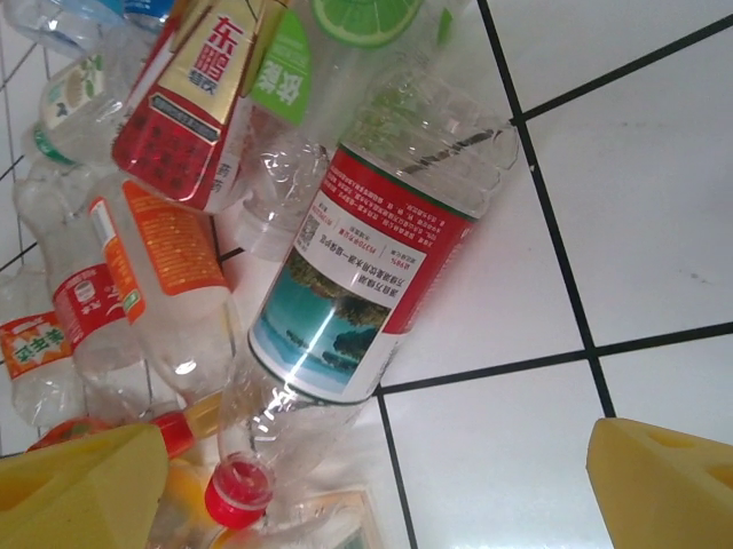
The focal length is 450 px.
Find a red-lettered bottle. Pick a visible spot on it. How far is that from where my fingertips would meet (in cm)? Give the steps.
Where the fingertips would meet: at (376, 445), depth ≈ 9.3 cm
Red-lettered bottle: at (380, 269), depth ≈ 15.9 cm
Forward = object depth - fingertip depth = 15.9 - 9.3 = 6.6 cm
Right of the fingertips ≈ 0.3 cm
Down from the fingertips ≈ -3.8 cm
Straight-line distance = sqrt(forward^2 + right^2 + down^2) = sqrt(6.6^2 + 0.3^2 + (-3.8)^2) = 7.6 cm
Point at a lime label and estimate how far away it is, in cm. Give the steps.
Location: (281, 90)
Opposite edges: (274, 113), (304, 32)
Apparent size = sqrt((304 - 274)^2 + (113 - 32)^2) = 86 px
Real size ≈ 3.5 cm
Depth = focal length * real size / apparent size = 450 * 3.5 / 86 = 18.3 cm
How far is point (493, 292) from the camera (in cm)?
19.5
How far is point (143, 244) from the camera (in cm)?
24.4
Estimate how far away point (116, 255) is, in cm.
24.8
